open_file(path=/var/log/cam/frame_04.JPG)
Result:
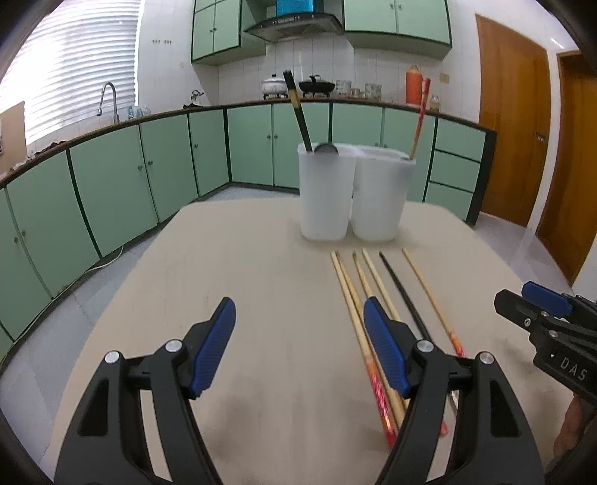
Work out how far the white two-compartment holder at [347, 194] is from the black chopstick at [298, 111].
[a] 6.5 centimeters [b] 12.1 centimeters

[b]

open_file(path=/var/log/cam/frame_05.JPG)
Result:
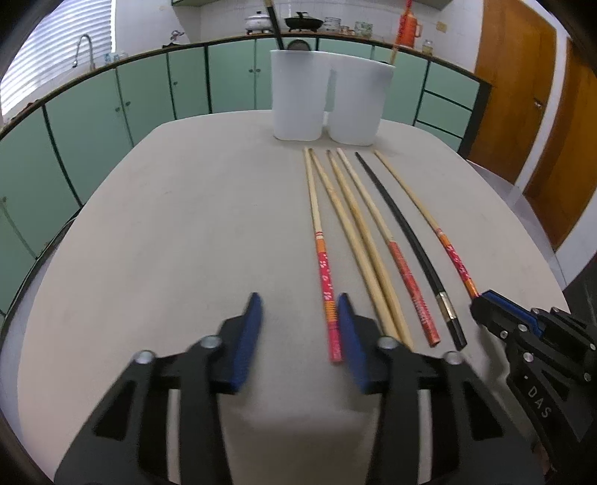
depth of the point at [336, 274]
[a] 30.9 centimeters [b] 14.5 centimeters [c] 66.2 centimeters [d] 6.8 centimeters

[b]

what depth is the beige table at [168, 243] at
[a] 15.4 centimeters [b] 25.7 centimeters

[a]

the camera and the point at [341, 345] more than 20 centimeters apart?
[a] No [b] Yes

[a]

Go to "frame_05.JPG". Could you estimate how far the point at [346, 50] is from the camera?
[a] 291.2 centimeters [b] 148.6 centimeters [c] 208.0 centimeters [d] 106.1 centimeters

[d]

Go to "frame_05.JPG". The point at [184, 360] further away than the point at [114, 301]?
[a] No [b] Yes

[a]

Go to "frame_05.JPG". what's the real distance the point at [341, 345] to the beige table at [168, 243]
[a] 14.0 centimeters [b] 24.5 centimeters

[a]

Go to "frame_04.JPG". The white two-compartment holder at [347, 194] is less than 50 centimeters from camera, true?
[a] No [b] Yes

[b]

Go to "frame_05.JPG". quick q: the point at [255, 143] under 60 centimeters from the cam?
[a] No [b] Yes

[b]

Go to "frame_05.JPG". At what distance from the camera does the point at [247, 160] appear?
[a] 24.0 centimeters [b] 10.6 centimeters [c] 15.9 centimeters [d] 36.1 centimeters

[a]

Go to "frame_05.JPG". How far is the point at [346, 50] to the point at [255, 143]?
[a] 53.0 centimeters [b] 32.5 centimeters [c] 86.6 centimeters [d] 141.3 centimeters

[d]

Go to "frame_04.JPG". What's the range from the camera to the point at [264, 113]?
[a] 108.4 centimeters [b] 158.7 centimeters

[b]

